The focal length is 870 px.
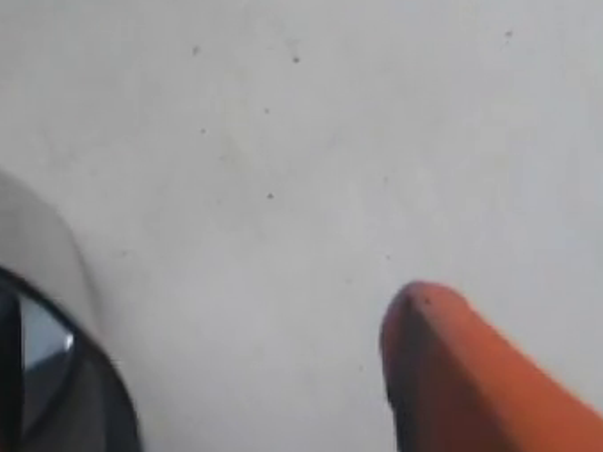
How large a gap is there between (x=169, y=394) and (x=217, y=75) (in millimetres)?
76

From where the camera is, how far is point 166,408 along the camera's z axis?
21.3 cm

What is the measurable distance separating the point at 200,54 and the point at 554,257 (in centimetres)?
10.6

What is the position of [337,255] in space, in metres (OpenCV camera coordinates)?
(0.009, 0.007, 0.217)

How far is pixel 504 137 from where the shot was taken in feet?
0.73

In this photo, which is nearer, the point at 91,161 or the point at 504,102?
the point at 91,161

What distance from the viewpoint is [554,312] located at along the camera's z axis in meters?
0.24

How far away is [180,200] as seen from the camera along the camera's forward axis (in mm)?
203

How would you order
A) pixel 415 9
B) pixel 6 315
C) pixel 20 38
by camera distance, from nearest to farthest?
pixel 6 315 < pixel 20 38 < pixel 415 9

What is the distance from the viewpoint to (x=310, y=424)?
0.740 ft

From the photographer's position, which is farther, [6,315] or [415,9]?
[415,9]

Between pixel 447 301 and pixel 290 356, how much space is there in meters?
0.11

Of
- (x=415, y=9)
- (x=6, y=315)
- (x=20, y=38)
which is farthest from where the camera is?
(x=415, y=9)

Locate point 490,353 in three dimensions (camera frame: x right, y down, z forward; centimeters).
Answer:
(2.0, 1.4, 10.1)

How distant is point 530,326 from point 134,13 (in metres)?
0.13

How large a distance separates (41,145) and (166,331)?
0.174ft

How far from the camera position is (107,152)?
7.67 inches

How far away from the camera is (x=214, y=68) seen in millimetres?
198

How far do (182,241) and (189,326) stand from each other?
21 mm

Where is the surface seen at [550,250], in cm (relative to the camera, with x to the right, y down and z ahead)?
(6.3, 0.6, 23.5)

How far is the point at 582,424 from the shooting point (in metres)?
0.09

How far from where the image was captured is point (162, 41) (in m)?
0.19
